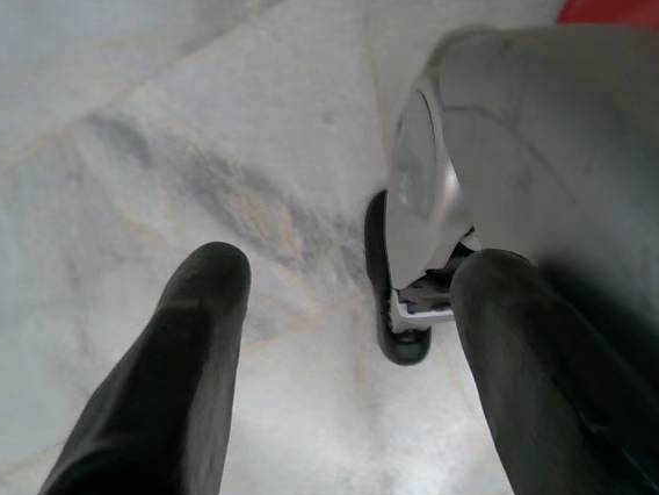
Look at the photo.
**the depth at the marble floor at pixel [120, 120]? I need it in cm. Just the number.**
53.7

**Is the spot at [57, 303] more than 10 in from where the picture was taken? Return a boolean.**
true

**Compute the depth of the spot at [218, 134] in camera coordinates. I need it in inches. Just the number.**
21.0

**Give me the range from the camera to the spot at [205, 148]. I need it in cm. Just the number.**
53.7

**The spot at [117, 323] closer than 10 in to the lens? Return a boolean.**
false

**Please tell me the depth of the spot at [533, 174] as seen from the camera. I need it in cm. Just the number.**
10.4

